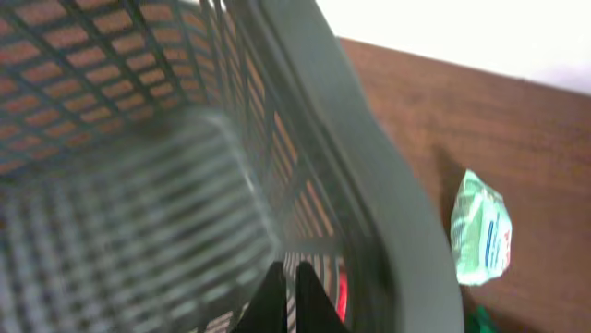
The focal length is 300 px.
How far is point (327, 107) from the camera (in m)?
0.095
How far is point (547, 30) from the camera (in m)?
0.343
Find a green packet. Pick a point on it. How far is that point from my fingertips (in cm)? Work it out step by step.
Where the fingertips would meet: at (292, 275), depth: about 9.5 cm
Green packet: at (481, 222), depth: about 32.1 cm
Forward = object depth - fingertip depth = 32.1 - 9.5 = 22.6 cm
Right of the fingertips: about 20.4 cm
Down from the fingertips: about 2.7 cm
Straight-line distance = sqrt(forward^2 + right^2 + down^2) = sqrt(22.6^2 + 20.4^2 + 2.7^2) = 30.6 cm
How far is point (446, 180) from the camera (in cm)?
37.9
